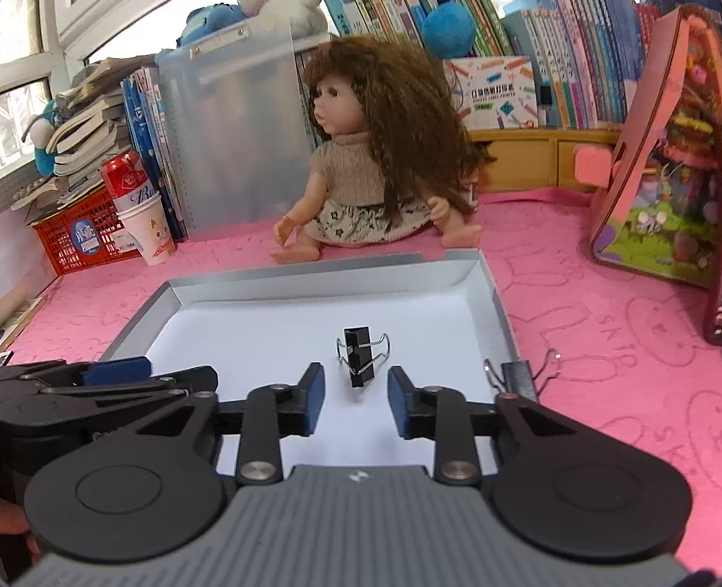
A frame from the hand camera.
The estimated distance from pixel <298, 395> to the clip at <359, 357> is 10.5 centimetres.
The estimated distance from pixel <574, 211> to pixel <222, 188> is 48.6 centimetres.
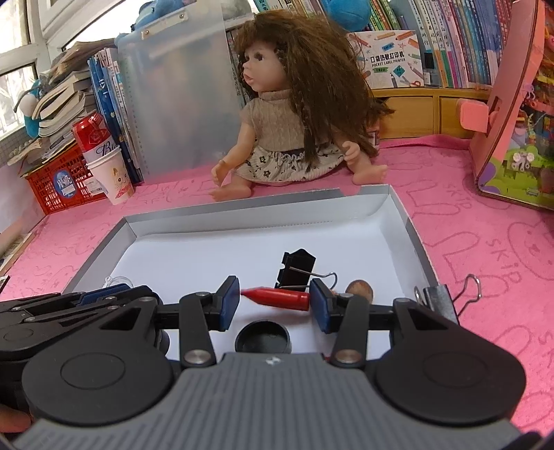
The estimated distance from pixel <162, 323> to pixel <321, 200> is 18.0 centimetres.
The estimated distance from the black binder clip at <294, 268> to the shallow grey box lid at <409, 225> is 9.1 centimetres.
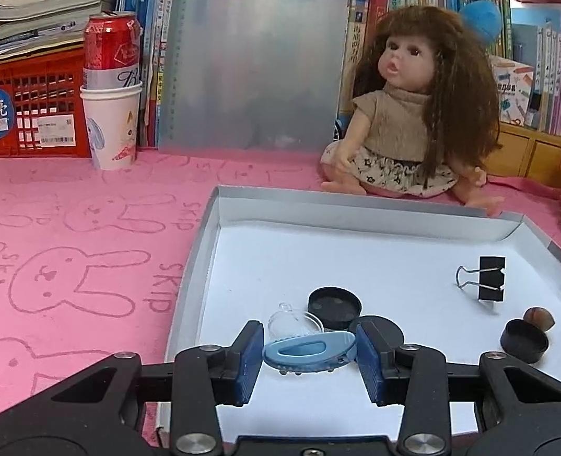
The estimated distance from the paper cup at <112, 95> to the brown nut at <538, 319> is 45.5 centimetres.
The estimated distance from the light blue hair clip at <306, 351> to pixel <215, 197> is 20.5 centimetres.
